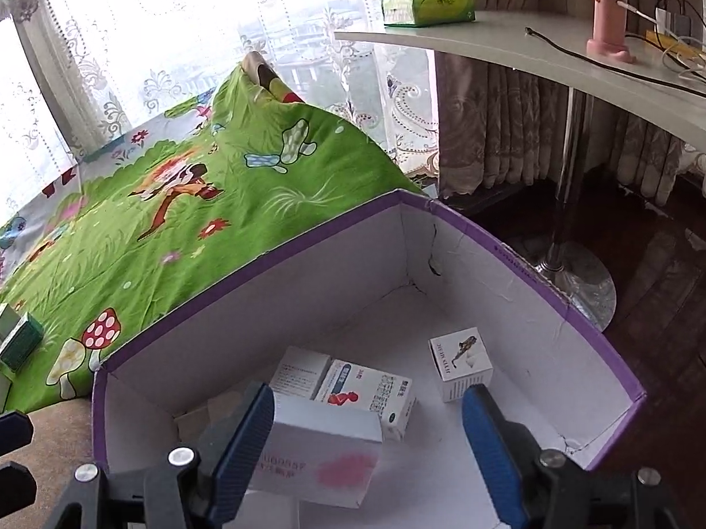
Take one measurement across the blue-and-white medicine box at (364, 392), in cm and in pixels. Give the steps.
True span ≈ 7.2 cm
Opposite edges: (326, 373), (410, 414)
Span in the image = √((410 − 326)² + (414 − 373)²) = 93 px
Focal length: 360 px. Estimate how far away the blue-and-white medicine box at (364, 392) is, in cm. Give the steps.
Depth = focal length × true span / span in the image = 360 × 7.2 / 93 = 27.9 cm
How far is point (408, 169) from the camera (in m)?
1.06
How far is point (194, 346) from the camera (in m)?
0.26
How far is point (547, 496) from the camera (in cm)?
6.2
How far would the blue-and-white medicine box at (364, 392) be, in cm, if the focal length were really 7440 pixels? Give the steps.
Depth = focal length × true span / span in the image = 7440 × 7.2 / 93 = 576.0 cm
